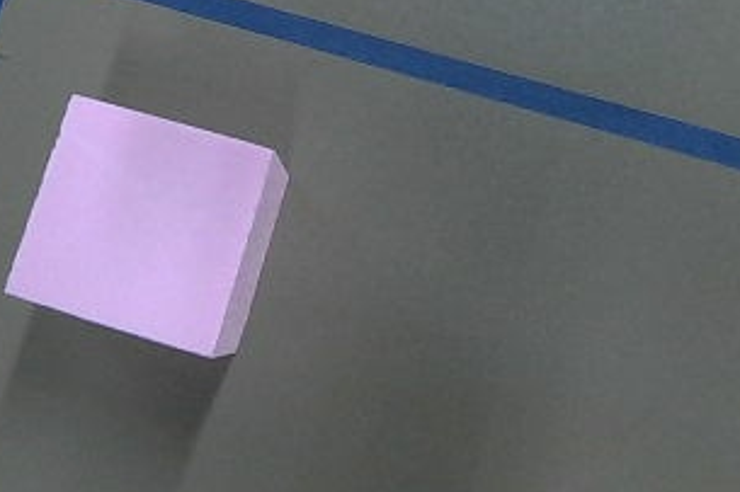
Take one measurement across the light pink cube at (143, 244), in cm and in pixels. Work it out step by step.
Real span ≈ 5.9 cm
Edge pixels: (118, 327), (180, 125)
Apparent span = sqrt((180 - 118)^2 + (327 - 125)^2) = 211 px
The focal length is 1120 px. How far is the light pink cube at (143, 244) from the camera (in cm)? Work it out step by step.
Depth = focal length * real span / apparent span = 1120 * 5.9 / 211 = 31.3 cm
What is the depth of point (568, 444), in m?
0.351
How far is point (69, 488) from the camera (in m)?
0.362
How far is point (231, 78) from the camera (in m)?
0.386
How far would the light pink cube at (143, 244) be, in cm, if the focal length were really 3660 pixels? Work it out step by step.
Depth = focal length * real span / apparent span = 3660 * 5.9 / 211 = 102.3 cm
